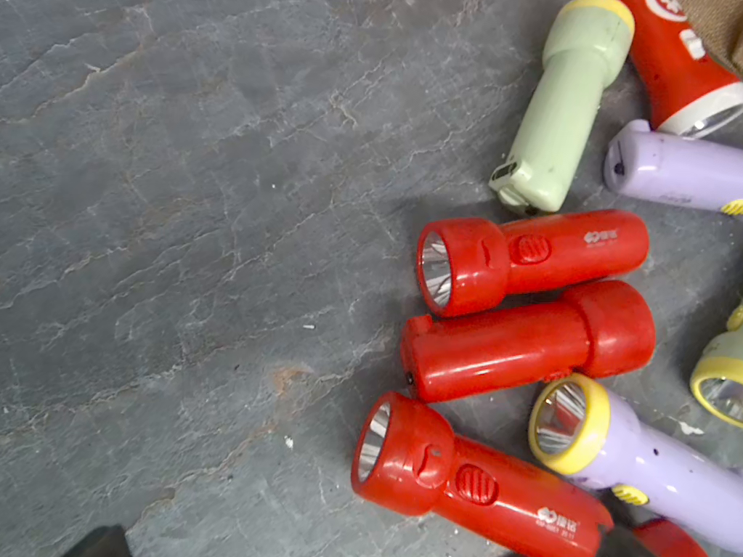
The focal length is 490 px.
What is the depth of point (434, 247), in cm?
24.6
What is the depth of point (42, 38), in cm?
24.8
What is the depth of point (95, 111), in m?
0.25
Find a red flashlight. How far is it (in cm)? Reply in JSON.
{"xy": [478, 258], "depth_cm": 22.5}
